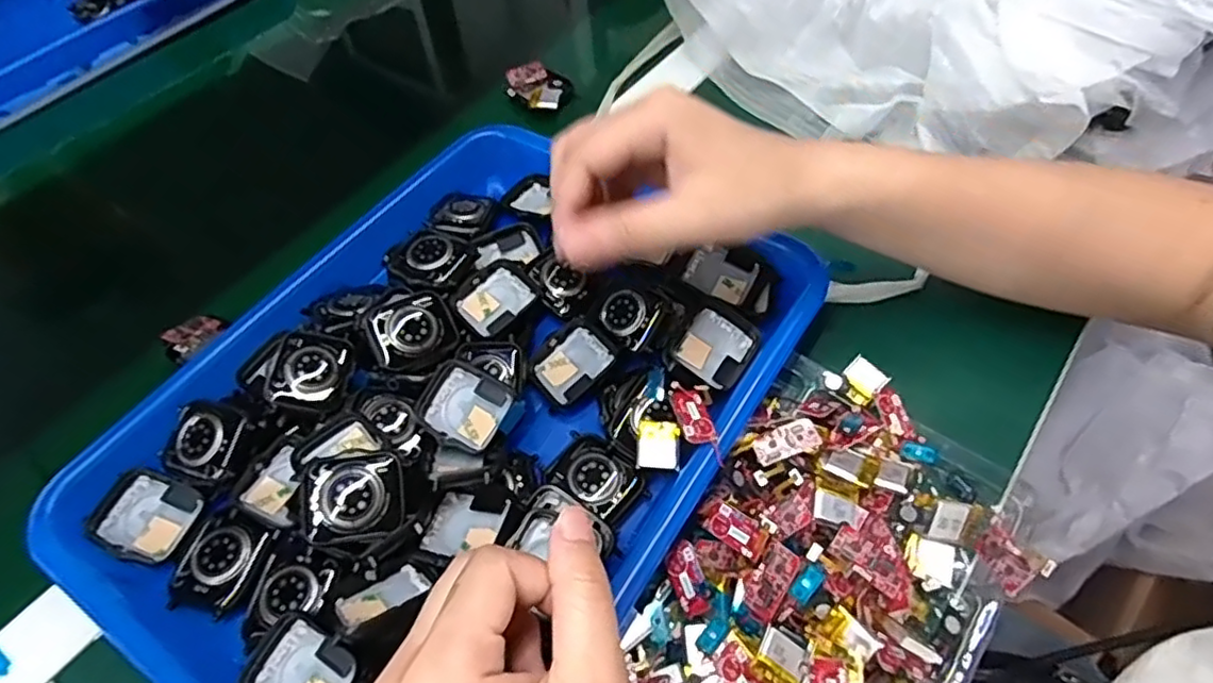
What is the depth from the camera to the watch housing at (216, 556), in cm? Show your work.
Edge pixels: (234, 508), (178, 607)
Real size across the line of sight: about 4.9 cm
Apparent size = sqrt((234 - 178)^2 + (607 - 508)^2) = 114 px
Focal length: about 680 px
Distance = focal length * real size / apparent size = 680 * 4.9 / 114 = 29.2 cm
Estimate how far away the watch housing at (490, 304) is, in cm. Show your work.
Edge pixels: (464, 326), (529, 277)
Real size across the line of sight: about 4.3 cm
Apparent size = sqrt((529 - 464)^2 + (326 - 277)^2) = 81 px
Distance = focal length * real size / apparent size = 680 * 4.3 / 81 = 36.1 cm
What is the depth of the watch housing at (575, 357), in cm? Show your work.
Edge pixels: (542, 392), (601, 333)
Real size across the line of sight: about 4.2 cm
Apparent size = sqrt((601 - 542)^2 + (392 - 333)^2) = 83 px
Distance = focal length * real size / apparent size = 680 * 4.2 / 83 = 34.4 cm
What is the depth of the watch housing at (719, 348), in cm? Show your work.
Edge pixels: (686, 327), (747, 365)
Real size across the line of sight: about 3.6 cm
Apparent size = sqrt((747 - 686)^2 + (365 - 327)^2) = 72 px
Distance = focal length * real size / apparent size = 680 * 3.6 / 72 = 34.0 cm
